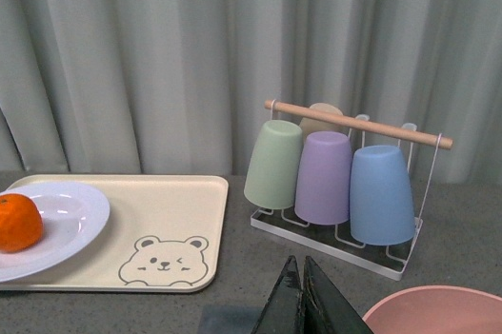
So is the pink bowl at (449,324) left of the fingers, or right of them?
right
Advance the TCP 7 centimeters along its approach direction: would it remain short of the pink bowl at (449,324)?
yep
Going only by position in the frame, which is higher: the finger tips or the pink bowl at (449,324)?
the finger tips
